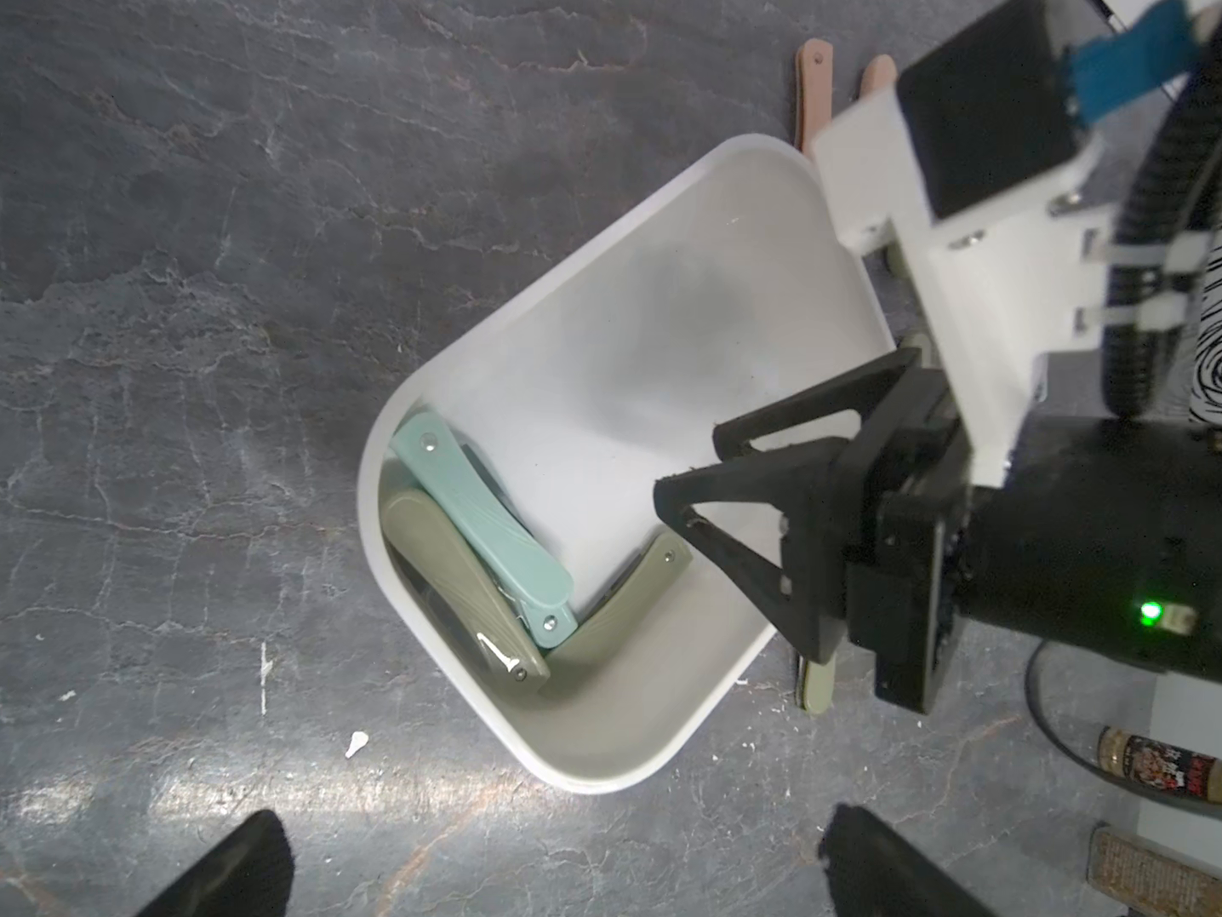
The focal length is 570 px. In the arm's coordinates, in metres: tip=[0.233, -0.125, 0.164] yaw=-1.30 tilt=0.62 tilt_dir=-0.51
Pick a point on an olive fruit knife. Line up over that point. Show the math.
Olive fruit knife: pixel (459, 594)
Going straight down, the gripper lands at: (380, 625)
Gap right in the picture ≈ 0.026 m
Gap up in the picture ≈ 0.014 m
Picture right, in the arm's axes = (cos(yaw), sin(yaw)) = (cos(-1.30), sin(-1.30)) = (0.267, -0.964)
Picture up, in the arm's axes = (-sin(yaw), cos(yaw)) = (0.964, 0.267)
Move = gap right × picture right + gap up × picture up = 0.026 × (0.267, -0.964) + 0.014 × (0.964, 0.267) = (0.020, -0.021) m
Goal = tip + move = (0.233, -0.125) + (0.020, -0.021) = (0.253, -0.146) m
Distance to move = √(0.020² + (-0.021)²) = 0.029 m
Lined up already (within 0.02 m)? 0.029 ≥ 0.02, so no
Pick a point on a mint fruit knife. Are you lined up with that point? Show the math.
Mint fruit knife: pixel (483, 524)
Going straight down, the gripper lands at: (380, 625)
Gap right in the picture ≈ 0.037 m
Gap up in the picture ≈ 0.040 m
Picture right, in the arm's axes = (cos(yaw), sin(yaw)) = (cos(-1.30), sin(-1.30)) = (0.267, -0.964)
Picture up, in the arm's axes = (-sin(yaw), cos(yaw)) = (0.964, 0.267)
Move = gap right × picture right + gap up × picture up = 0.037 × (0.267, -0.964) + 0.040 × (0.964, 0.267) = (0.048, -0.025) m
Goal = tip + move = (0.233, -0.125) + (0.048, -0.025) = (0.281, -0.150) m
Distance to move = √(0.048² + (-0.025)²) = 0.054 m
Lined up (within 0.02 m)? 0.054 ≥ 0.02, so no
